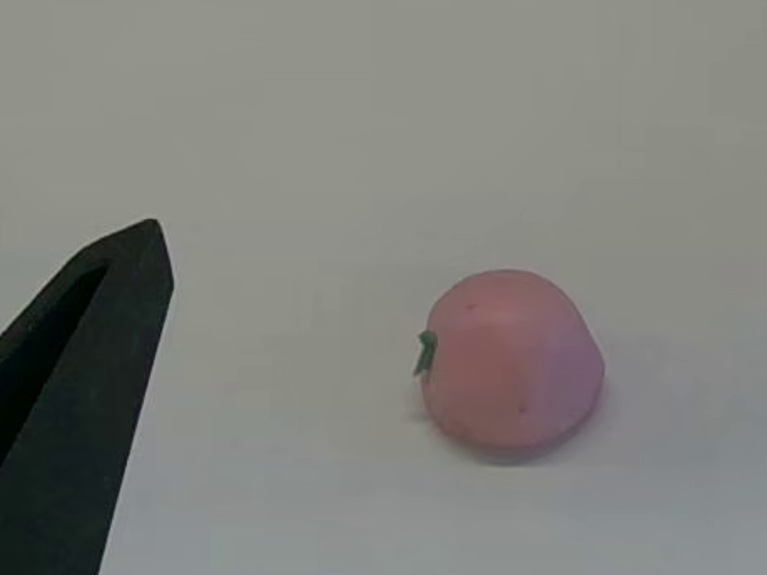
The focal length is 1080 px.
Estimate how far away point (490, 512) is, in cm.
34.9
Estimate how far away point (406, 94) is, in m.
0.56
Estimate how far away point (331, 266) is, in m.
0.45
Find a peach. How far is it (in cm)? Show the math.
Pixel: (510, 360)
Edge pixels: (510, 269), (510, 458)
Size in pixels = 458 - 269 = 189 px
True size: about 6.3 cm
Depth = focal length * true size / size in pixels = 1080 * 6.3 / 189 = 36.0 cm
